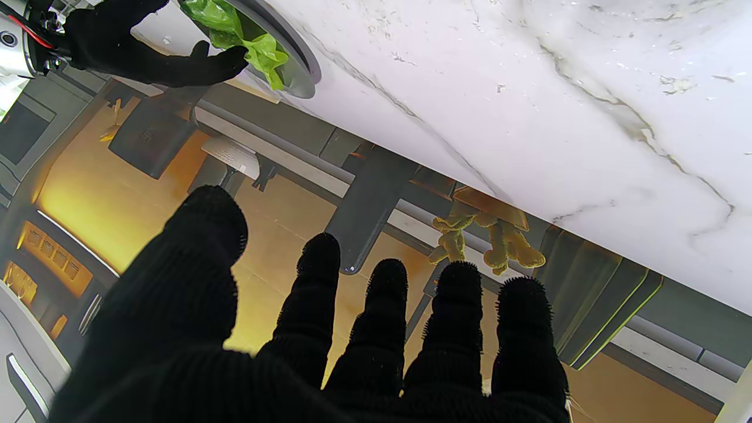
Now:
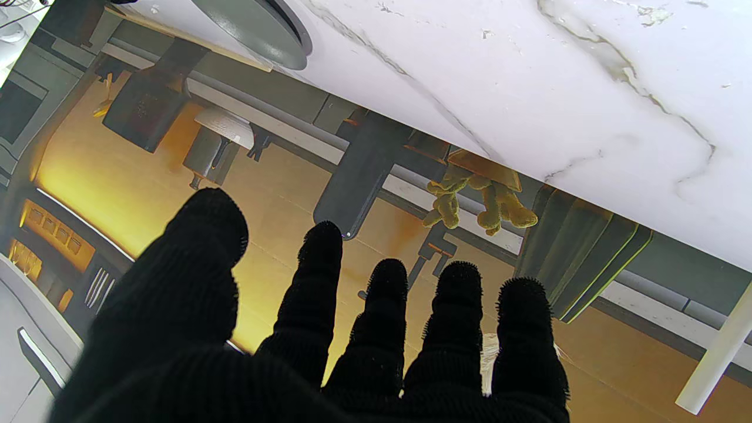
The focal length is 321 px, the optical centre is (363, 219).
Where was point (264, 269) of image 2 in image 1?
[265, 303]
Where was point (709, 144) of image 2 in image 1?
[728, 204]
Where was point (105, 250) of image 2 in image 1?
[103, 276]
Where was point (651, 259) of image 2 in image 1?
[663, 306]
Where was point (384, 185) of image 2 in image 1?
[389, 220]
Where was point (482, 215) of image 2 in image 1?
[489, 253]
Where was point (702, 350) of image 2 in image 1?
[719, 403]
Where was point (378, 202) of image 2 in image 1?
[383, 236]
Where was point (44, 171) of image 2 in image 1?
[46, 193]
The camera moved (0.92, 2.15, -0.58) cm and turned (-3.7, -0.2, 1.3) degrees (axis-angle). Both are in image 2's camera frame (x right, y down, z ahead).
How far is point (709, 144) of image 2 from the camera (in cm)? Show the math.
Match in image 1: (728, 204)
Lens distortion: too large to triangulate
Depth ≈ 21.2 cm
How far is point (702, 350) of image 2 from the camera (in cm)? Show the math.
Match in image 1: (719, 403)
Lens distortion: too large to triangulate
Depth ≈ 37.1 cm
